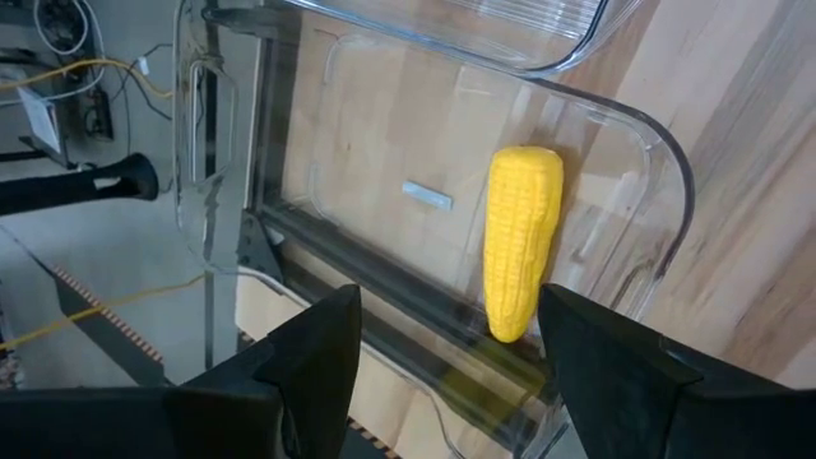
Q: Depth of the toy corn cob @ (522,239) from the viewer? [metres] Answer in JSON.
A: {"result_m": 0.233}
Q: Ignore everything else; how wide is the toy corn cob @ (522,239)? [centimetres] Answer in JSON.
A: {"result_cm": 3.9}
